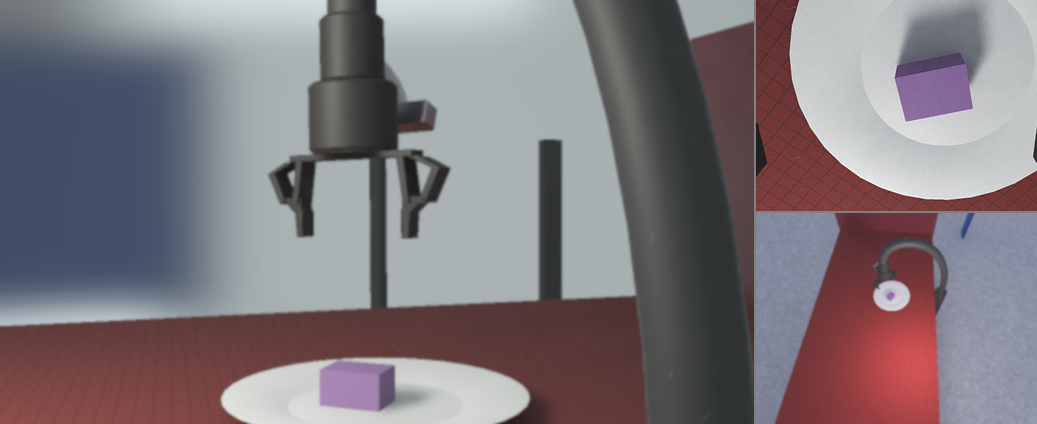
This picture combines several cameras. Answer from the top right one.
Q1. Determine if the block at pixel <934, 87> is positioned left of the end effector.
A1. no

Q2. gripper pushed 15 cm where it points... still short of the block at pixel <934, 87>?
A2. no

